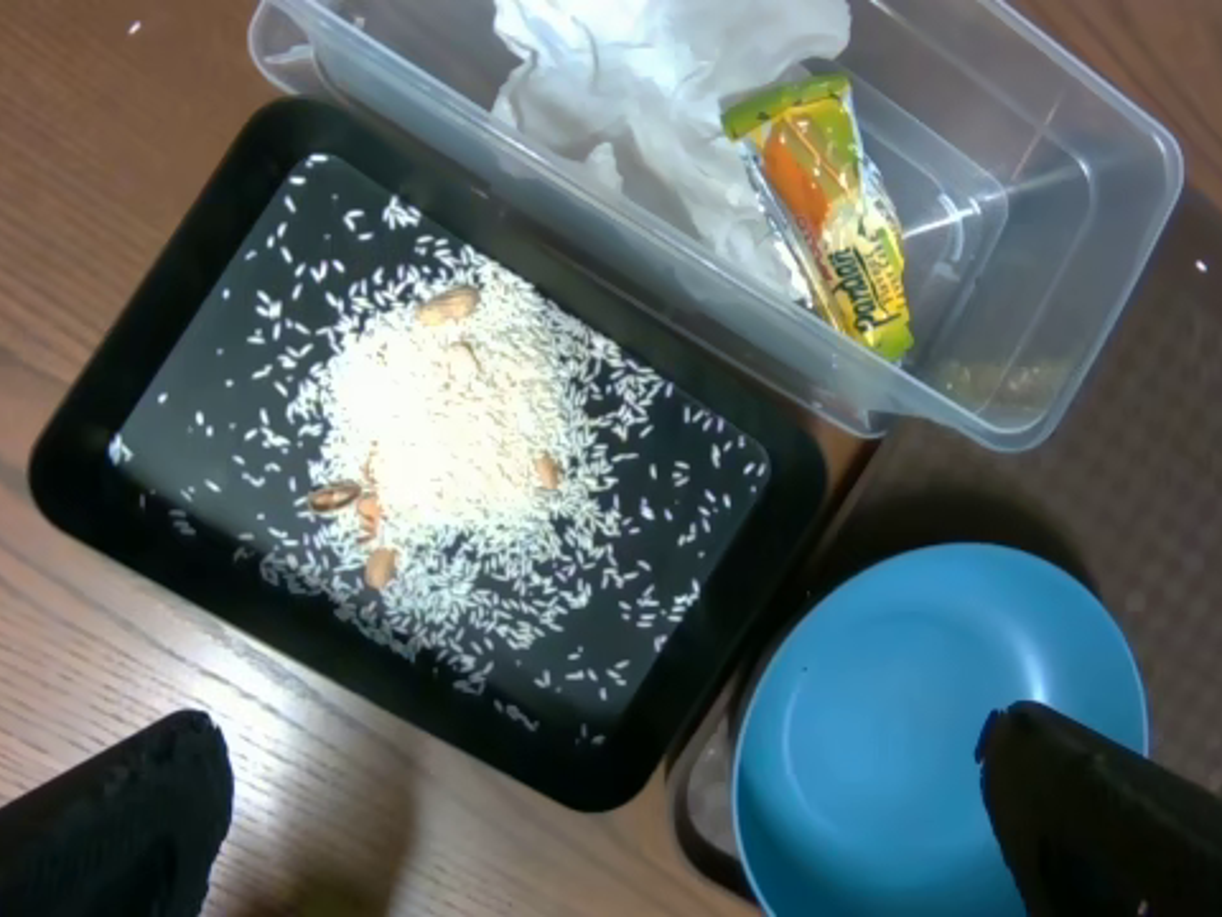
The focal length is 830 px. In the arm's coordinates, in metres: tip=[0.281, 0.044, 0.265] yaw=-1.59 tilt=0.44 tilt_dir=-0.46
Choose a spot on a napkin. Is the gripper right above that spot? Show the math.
Napkin: at (655, 75)
Where the gripper would land: (471, 501)
Offset right in the picture ≈ 0.068 m
Offset up in the picture ≈ 0.171 m
Picture right, in the arm's axes = (cos(yaw), sin(yaw)) = (cos(-1.59), sin(-1.59)) = (-0.019, -1.000)
Picture up, in the arm's axes = (-sin(yaw), cos(yaw)) = (1.000, -0.019)
Move = offset right · picture right + offset up · picture up = 0.068 · (-0.019, -1.000) + 0.171 · (1.000, -0.019) = (0.170, -0.071) m
New position = tip + move = (0.281, 0.044) + (0.170, -0.071) = (0.451, -0.027) m
Length of the move = √(0.170² + (-0.071)²) = 0.184 m
Lined up (within 0.02 m)? 0.184 ≥ 0.02, so no
